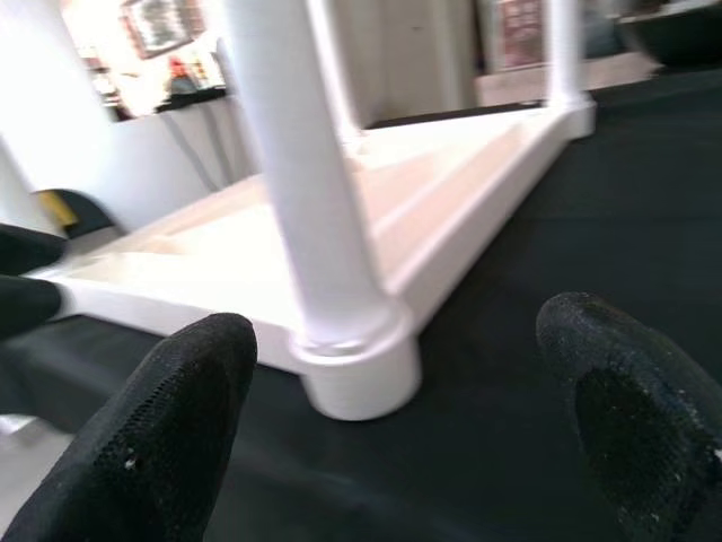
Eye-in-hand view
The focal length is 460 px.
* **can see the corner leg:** yes
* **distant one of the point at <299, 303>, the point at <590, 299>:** the point at <299, 303>
